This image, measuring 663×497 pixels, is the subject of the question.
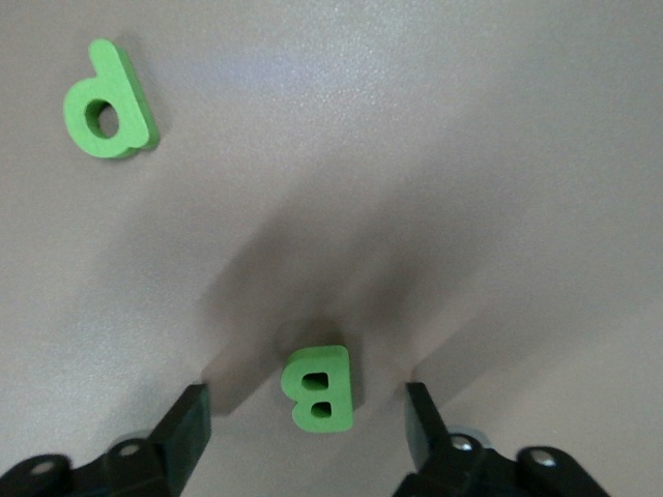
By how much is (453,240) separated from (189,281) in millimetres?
94

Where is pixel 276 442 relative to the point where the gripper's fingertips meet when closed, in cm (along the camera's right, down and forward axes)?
(-1.2, 1.6, -0.7)

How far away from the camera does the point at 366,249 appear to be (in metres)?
0.139

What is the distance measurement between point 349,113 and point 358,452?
128 millimetres

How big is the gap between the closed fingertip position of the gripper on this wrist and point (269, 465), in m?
0.031

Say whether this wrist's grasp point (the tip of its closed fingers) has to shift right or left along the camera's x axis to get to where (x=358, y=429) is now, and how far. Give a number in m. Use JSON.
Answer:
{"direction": "right", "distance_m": 0.021}

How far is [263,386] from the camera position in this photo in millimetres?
151

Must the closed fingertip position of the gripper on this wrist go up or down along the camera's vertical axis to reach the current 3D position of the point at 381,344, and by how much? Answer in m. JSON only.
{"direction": "up", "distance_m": 0.025}

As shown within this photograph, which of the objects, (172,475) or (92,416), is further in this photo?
(92,416)

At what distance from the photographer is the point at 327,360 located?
0.466 feet

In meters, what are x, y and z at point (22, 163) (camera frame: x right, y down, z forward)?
(-0.104, -0.029, 0.132)

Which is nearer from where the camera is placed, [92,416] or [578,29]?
[578,29]

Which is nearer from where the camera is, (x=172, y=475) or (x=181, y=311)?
(x=172, y=475)

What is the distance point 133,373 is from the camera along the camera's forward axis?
15.0 centimetres

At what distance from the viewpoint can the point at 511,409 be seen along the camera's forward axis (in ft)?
0.504

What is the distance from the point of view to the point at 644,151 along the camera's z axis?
132 millimetres

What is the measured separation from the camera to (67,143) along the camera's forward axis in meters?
0.131

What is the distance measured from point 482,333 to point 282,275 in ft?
0.249

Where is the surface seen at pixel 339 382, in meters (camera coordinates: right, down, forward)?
(0.002, 0.048, 0.144)

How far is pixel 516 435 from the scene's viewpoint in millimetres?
156

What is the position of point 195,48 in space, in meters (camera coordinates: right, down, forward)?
(-0.043, -0.063, 0.124)

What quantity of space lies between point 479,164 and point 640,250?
6.6 cm

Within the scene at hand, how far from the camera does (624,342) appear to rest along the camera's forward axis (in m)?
0.147

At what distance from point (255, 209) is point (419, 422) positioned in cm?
8.7

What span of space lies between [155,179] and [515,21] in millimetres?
125
